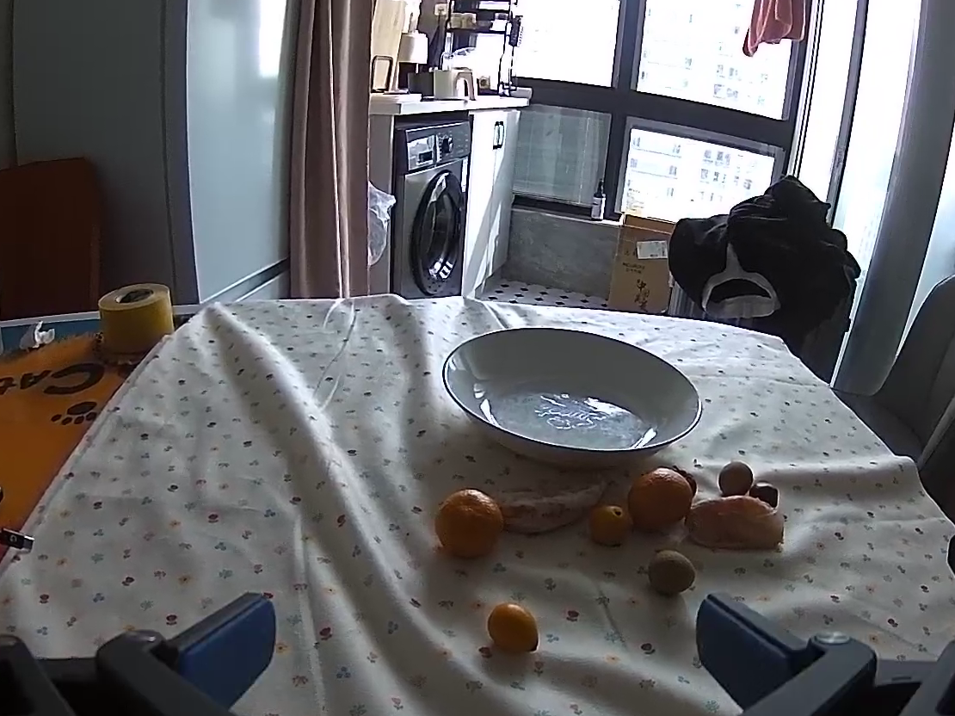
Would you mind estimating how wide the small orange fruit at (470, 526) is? 1.5 in
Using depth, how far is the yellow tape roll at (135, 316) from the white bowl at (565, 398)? 16.7 in
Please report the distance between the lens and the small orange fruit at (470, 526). 14.2 in
